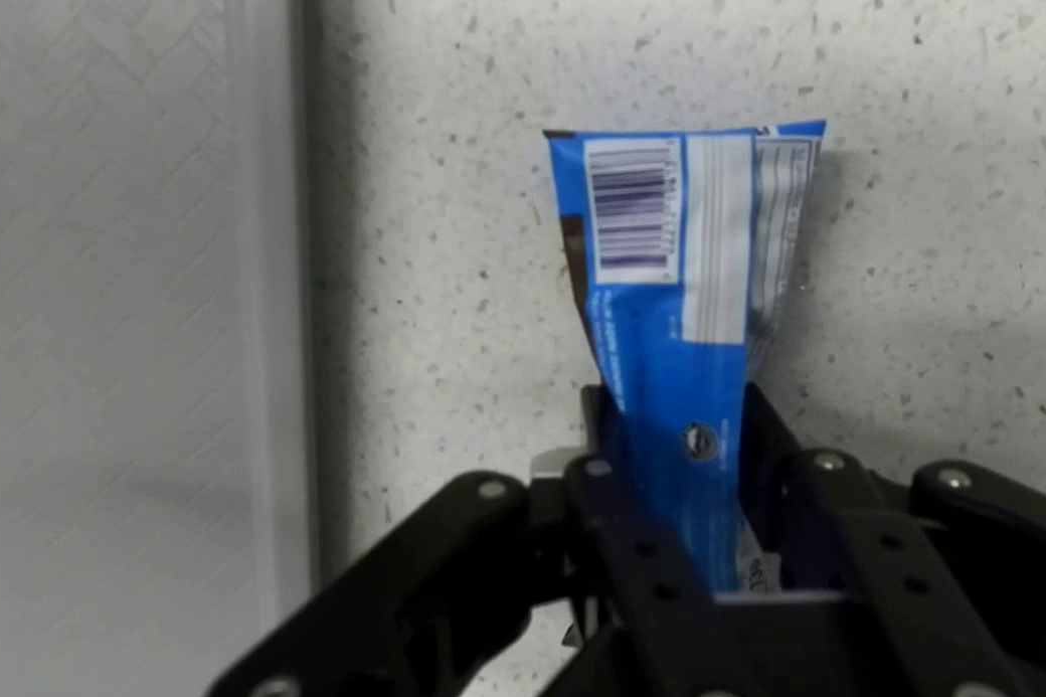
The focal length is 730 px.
camera-to-barcode at <633, 164> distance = 14 centimeters
true length of the barcode at <633, 164> = 3 centimeters
the blue packet range from camera = 14 centimeters
